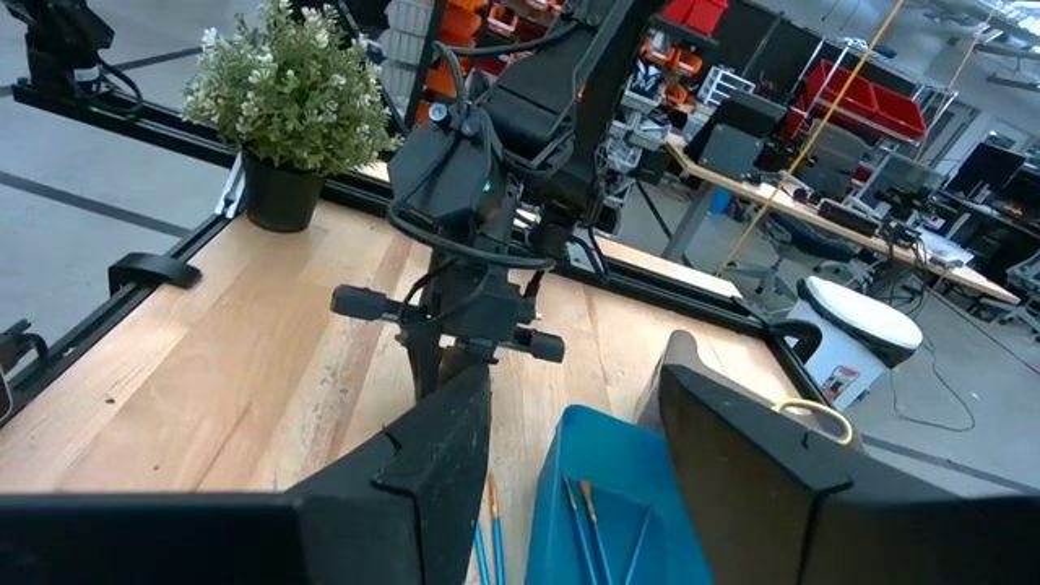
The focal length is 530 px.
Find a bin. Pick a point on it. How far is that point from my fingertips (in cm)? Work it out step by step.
Where the fingertips would meet: pixel (573, 383), depth ≈ 10.9 cm
Bin: pixel (871, 335), depth ≈ 187.5 cm
Ahead = object depth - fingertip depth = 187.5 - 10.9 = 176.6 cm
Right of the fingertips ≈ 125.1 cm
Down from the fingertips ≈ 13.3 cm
Distance = √(ahead² + right² + down²) = √(176.6² + 125.1² + 13.3²) = 216.8 cm
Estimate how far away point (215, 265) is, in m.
0.484
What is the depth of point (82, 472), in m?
0.297
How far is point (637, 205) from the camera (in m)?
3.827
